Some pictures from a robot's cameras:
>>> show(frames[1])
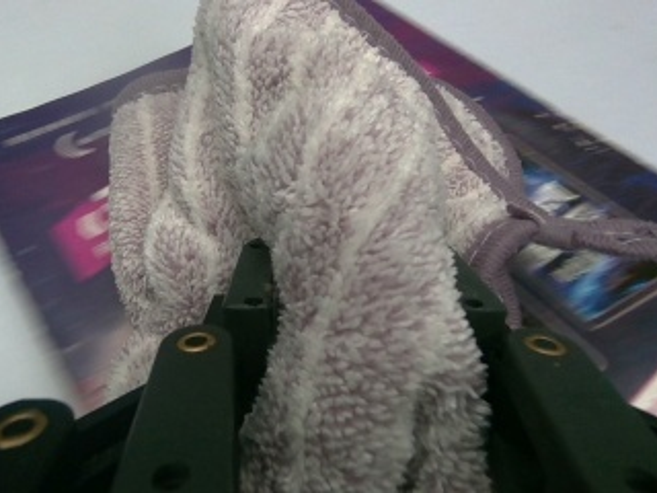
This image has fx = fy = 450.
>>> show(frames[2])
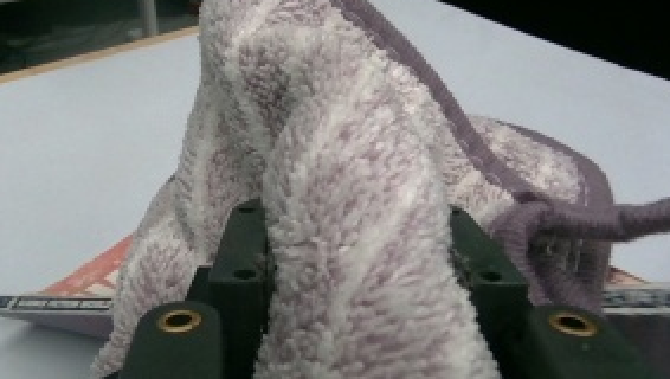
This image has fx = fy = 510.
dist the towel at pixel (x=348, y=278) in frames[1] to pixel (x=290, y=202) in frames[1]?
0.018 m.
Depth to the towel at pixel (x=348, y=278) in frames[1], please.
0.070 m.
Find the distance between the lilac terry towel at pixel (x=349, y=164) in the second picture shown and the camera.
0.081 m.
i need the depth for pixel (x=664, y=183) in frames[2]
0.335 m.
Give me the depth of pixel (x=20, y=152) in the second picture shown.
0.284 m.
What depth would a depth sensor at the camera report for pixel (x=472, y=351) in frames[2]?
0.067 m.
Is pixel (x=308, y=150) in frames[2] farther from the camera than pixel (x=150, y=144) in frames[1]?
No.
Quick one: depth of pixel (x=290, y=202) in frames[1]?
0.078 m.
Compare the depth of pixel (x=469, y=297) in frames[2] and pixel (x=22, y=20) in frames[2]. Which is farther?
Pixel (x=22, y=20) in frames[2].
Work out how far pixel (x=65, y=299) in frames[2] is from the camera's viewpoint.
0.180 m.
